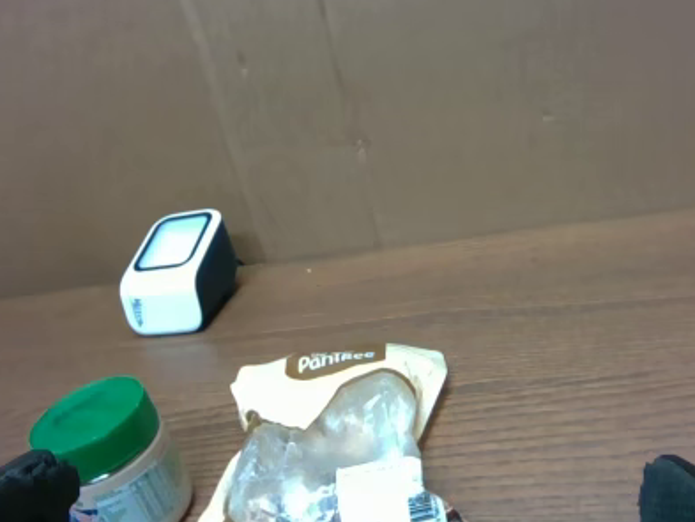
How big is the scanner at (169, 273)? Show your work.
Actual size ~ 11.9 cm
Edges: (122, 277), (237, 268)
Apparent size = sqrt((237 - 122)**2 + (277 - 268)**2) = 115 px
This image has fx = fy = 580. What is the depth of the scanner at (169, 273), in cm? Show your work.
Distance = focal length * actual size / apparent size = 580 * 11.9 / 115 = 60.0 cm
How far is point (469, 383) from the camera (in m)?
0.41
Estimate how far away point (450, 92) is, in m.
0.57
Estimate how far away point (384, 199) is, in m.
0.64
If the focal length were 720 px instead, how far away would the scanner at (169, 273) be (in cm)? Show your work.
Distance = focal length * actual size / apparent size = 720 * 11.9 / 115 = 74.5 cm
